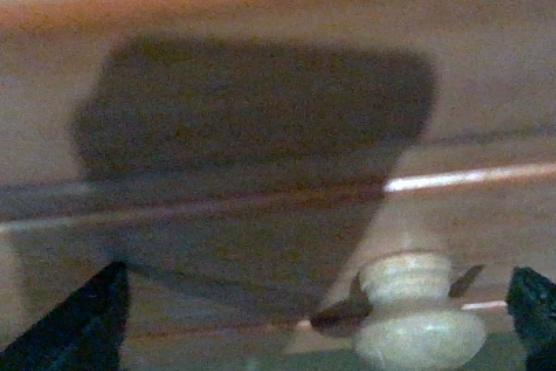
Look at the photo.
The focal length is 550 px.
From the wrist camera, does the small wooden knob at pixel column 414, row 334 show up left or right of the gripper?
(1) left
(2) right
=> (2) right
